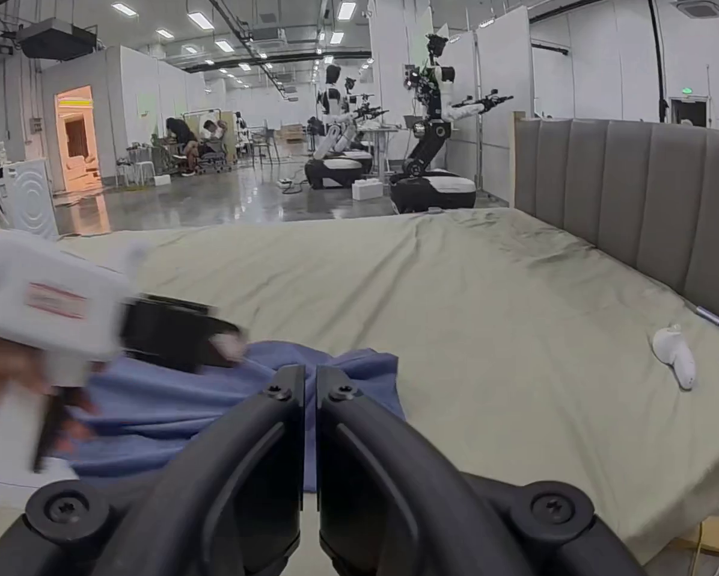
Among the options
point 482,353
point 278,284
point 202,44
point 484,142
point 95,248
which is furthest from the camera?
point 202,44

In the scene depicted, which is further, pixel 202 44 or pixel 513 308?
pixel 202 44

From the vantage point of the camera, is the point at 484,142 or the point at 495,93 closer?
the point at 495,93

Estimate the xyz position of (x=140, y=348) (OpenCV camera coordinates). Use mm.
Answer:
(-134, 43, 183)

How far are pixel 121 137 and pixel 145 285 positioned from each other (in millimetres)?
7204

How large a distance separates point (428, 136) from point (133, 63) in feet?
23.164

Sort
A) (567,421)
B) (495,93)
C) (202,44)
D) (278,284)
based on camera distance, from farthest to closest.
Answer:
1. (202,44)
2. (495,93)
3. (278,284)
4. (567,421)

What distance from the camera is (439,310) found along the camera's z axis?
61.5 centimetres

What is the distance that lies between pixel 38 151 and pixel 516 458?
897.6 cm

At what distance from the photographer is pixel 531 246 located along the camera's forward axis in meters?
0.873

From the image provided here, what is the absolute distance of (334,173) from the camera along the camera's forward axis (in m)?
4.028

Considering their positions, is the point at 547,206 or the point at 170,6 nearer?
the point at 547,206

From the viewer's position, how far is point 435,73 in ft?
7.310

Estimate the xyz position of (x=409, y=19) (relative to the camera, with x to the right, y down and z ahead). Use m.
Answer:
(1.112, -4.815, 4.941)

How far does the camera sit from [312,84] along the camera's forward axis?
7070mm

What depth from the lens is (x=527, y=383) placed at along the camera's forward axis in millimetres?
427

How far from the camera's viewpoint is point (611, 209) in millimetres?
755

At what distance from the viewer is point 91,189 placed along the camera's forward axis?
5.516 metres

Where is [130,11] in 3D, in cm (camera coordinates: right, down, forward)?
(-547.8, -661.6, 507.0)

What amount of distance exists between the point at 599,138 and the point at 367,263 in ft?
2.412

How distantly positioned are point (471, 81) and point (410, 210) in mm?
1831

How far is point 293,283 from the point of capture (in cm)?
71.9

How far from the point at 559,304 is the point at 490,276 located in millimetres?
171
